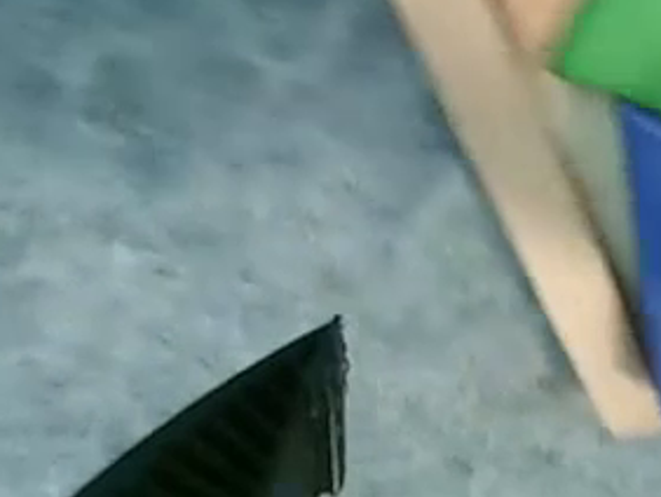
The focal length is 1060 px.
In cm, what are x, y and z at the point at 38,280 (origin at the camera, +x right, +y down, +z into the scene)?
(-4.4, 0.5, 16.2)

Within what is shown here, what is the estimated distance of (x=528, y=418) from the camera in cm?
16.9

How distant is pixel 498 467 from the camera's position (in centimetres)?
17.6

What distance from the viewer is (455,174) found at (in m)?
0.144

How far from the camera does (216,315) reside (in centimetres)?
16.3

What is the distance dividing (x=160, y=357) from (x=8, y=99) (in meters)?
0.048

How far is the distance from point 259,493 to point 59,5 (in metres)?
0.068

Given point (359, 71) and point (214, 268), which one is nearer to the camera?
point (359, 71)

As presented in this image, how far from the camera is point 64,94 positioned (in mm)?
143

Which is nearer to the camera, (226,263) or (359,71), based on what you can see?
(359,71)

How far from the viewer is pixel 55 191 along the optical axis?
0.152m

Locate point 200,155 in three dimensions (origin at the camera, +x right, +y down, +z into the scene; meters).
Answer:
(-0.018, -0.013, 0.146)

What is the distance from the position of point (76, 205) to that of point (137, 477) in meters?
0.060

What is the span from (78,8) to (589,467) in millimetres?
107

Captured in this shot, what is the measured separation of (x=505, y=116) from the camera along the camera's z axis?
0.129 m

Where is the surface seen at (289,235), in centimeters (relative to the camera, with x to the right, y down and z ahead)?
(-0.6, -0.2, 15.3)

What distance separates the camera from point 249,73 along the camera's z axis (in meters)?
0.138

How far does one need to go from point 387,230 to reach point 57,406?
66mm

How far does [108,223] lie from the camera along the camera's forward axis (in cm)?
15.5
